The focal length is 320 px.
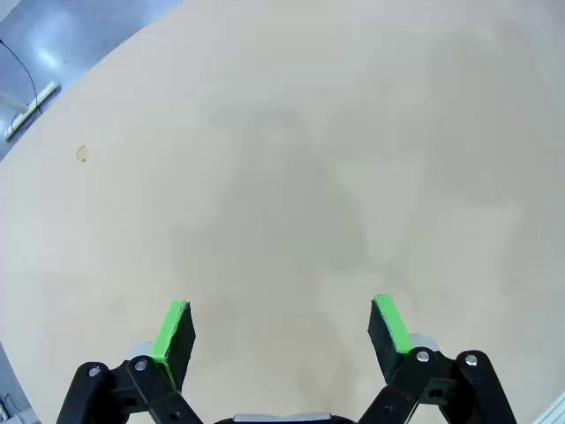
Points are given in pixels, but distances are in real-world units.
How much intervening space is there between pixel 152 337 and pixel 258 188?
164 millimetres

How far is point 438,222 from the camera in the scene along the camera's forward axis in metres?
0.243

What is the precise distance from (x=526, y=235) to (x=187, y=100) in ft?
1.118

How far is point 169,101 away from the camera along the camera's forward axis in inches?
11.22

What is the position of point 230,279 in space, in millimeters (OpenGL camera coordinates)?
(-41, -50, -258)

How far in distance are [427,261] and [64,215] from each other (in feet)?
1.156

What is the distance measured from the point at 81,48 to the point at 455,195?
199.2 centimetres

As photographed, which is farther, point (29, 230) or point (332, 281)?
point (29, 230)

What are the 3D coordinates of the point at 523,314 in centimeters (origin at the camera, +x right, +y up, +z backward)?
(22.0, -8.7, -22.3)

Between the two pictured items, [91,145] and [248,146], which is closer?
[248,146]

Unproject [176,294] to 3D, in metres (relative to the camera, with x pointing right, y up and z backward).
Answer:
(-0.090, -0.065, -0.262)

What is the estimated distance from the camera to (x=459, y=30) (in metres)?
0.260

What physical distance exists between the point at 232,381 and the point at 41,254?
0.819ft

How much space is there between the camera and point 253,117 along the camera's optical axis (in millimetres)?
272

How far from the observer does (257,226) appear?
260mm

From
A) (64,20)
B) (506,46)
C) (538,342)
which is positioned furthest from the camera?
(64,20)

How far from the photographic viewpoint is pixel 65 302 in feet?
0.905

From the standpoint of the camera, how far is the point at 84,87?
11.96 inches

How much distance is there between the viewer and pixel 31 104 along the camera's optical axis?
53.47 inches

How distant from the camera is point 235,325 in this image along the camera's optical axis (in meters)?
0.253

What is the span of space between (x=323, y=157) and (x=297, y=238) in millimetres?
69

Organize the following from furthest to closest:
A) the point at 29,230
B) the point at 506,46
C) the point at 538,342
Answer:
the point at 29,230
the point at 506,46
the point at 538,342
